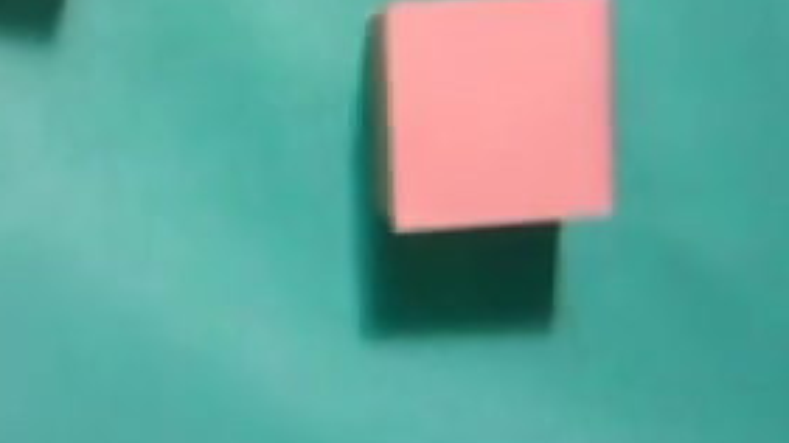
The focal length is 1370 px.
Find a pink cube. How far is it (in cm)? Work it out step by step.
Location: (489, 85)
Opposite edges: (378, 118), (613, 105)
Apparent size = √((613 − 378)² + (118 − 105)²) = 235 px
Real size ≈ 3.2 cm
Depth = focal length × real size / apparent size = 1370 × 3.2 / 235 = 18.7 cm
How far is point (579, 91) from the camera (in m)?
0.187
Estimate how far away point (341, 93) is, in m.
0.212
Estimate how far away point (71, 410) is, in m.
0.212
